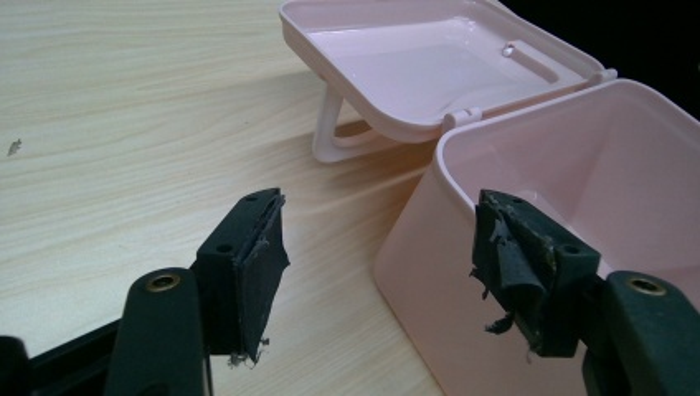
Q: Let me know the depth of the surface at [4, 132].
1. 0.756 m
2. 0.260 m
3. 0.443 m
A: 2.
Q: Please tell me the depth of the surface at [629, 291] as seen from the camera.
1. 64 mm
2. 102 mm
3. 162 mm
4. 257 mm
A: 1.
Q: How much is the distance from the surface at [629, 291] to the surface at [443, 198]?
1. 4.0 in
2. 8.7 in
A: 1.
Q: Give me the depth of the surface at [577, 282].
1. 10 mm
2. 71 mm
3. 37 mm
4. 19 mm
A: 2.
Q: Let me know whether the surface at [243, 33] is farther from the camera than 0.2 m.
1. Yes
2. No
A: 1.
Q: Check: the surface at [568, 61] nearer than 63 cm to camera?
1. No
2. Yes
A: 2.
